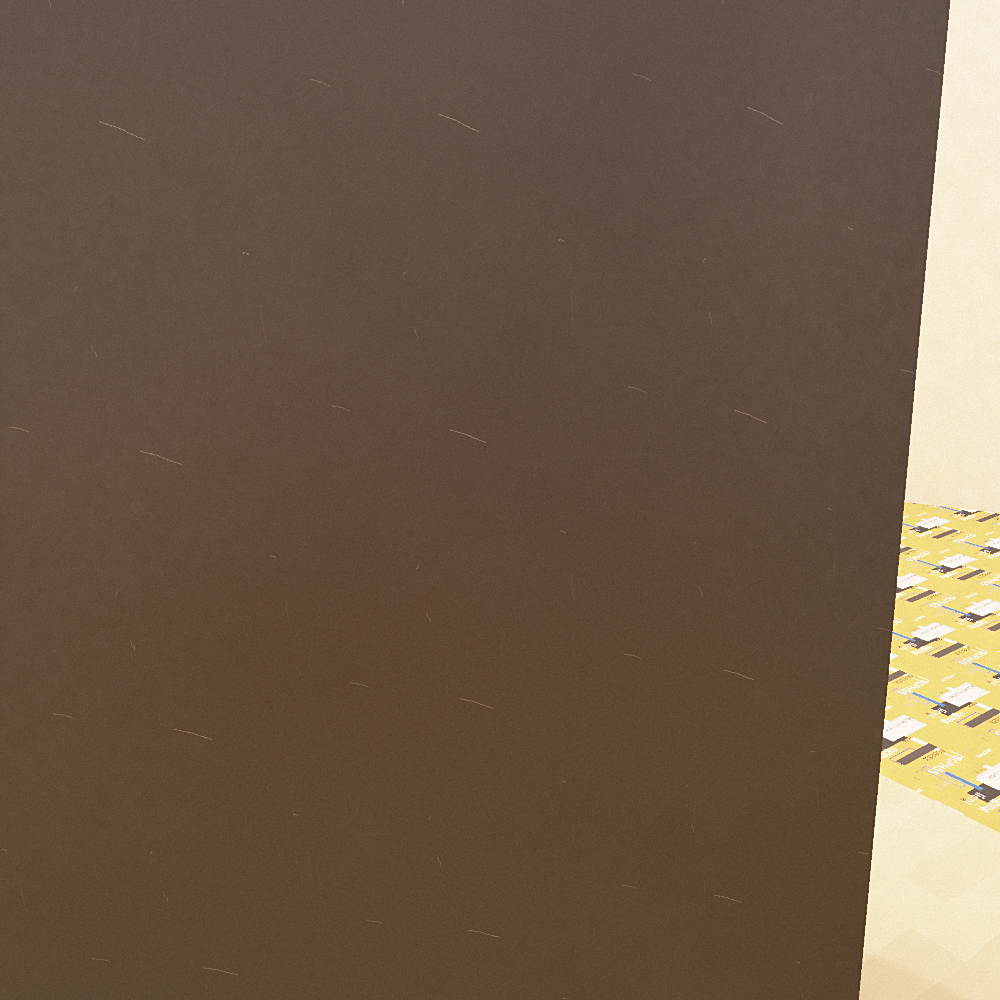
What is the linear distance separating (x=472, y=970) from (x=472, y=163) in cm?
23.7

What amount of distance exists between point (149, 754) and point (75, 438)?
0.293 feet

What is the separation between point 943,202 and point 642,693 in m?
2.897

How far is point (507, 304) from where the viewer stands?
0.973ft

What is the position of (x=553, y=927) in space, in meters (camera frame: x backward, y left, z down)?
(-0.358, -0.016, 0.131)

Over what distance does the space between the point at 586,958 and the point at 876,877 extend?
287 mm

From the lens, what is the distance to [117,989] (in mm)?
336

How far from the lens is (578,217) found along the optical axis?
0.293 m

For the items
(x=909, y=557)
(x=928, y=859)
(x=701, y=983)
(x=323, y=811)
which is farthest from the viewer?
(x=909, y=557)

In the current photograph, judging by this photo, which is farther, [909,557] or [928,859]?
[909,557]

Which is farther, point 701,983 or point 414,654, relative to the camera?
point 701,983

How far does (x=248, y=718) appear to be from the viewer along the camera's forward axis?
318 mm

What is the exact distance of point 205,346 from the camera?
0.286 meters

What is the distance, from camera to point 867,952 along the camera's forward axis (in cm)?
54.2

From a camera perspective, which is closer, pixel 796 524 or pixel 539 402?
pixel 539 402

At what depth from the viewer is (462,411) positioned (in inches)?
11.93

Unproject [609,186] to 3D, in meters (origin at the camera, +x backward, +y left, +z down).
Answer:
(-0.292, -0.027, -0.078)

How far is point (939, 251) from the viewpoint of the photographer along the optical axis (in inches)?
116.14

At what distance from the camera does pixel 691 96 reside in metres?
0.289

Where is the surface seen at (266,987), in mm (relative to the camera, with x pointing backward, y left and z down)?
(-346, 69, 144)

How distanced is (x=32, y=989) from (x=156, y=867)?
0.169ft

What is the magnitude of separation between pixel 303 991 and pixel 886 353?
0.821 ft

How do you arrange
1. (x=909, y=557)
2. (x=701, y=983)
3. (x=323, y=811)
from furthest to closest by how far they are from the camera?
(x=909, y=557) → (x=701, y=983) → (x=323, y=811)
